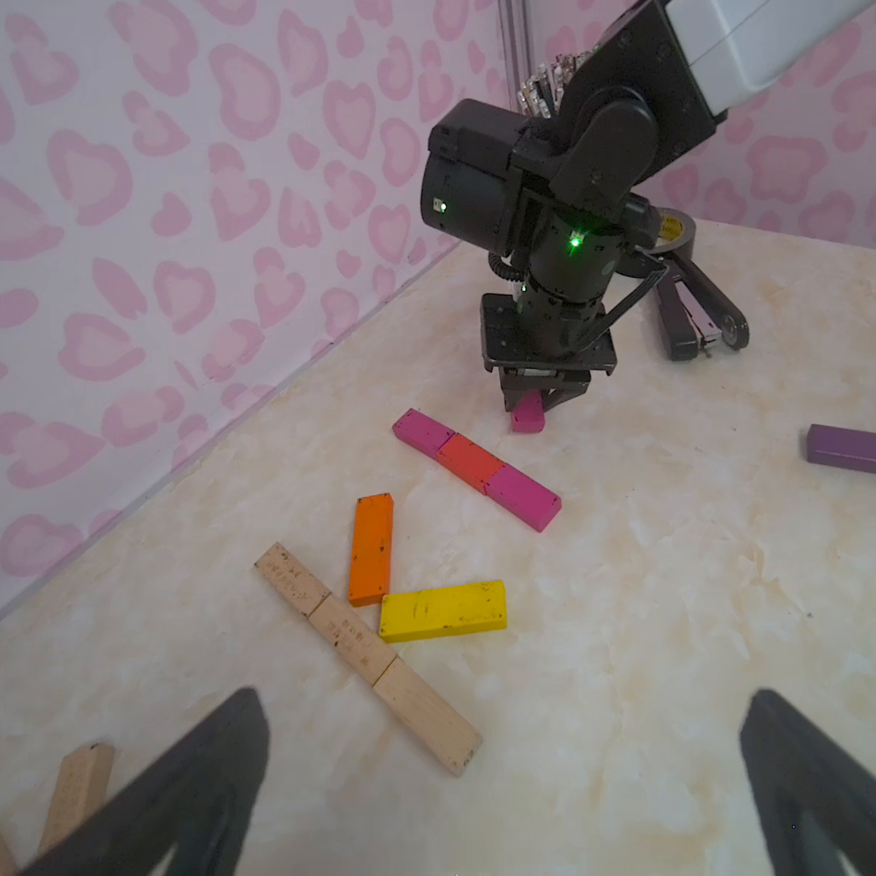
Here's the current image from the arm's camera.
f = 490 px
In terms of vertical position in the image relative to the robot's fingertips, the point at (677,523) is further up.
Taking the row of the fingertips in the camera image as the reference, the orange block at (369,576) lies above it.
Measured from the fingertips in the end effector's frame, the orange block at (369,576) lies 103 mm to the left, 174 mm down and 230 mm forward.
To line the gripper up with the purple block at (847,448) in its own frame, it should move 264 mm to the right and 90 mm down.
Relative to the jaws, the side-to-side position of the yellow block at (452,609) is 36 mm to the left.
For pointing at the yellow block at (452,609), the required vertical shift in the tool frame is down.
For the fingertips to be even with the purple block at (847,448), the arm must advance 269 mm.
